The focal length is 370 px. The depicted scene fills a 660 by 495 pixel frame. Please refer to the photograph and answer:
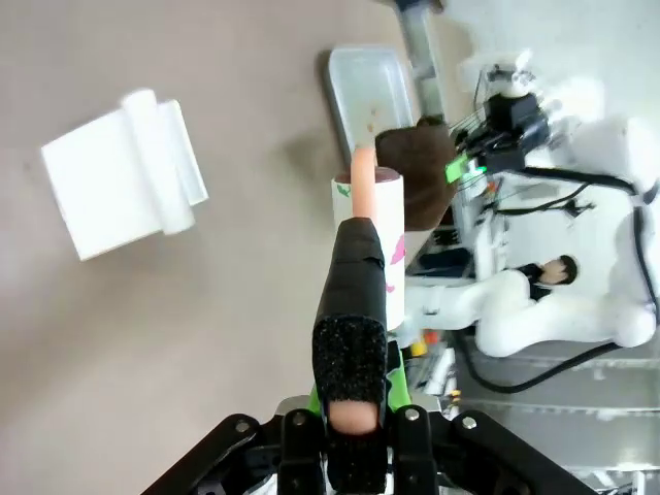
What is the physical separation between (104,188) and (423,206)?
0.356m

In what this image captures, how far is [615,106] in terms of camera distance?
2.410 meters

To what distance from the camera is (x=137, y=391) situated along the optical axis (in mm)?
311

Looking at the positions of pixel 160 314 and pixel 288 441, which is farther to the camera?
pixel 160 314

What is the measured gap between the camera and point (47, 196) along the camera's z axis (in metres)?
0.243

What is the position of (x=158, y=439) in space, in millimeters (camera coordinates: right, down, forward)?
(-176, 191, 324)

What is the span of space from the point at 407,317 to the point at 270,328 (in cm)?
54.9

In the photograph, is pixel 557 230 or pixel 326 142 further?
pixel 557 230

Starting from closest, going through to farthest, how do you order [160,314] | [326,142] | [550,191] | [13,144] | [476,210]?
1. [13,144]
2. [160,314]
3. [326,142]
4. [476,210]
5. [550,191]

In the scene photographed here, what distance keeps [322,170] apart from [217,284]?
0.831 ft

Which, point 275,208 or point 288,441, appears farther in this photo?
point 275,208

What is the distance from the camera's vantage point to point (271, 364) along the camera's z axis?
0.473m

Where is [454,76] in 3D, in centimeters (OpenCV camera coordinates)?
(68.9, -97.7, 184.0)

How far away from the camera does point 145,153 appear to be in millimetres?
239

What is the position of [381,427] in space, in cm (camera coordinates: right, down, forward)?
(1.4, 4.8, 9.6)

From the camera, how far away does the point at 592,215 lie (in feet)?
9.467

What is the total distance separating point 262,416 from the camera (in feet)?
1.497

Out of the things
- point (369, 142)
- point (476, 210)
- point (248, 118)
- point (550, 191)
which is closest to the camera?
point (248, 118)

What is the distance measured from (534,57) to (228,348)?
3489 mm

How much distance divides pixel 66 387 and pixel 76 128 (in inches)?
8.78

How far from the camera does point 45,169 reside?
0.239 metres

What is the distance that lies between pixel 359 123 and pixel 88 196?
504 mm

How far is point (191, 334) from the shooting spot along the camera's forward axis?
0.369m
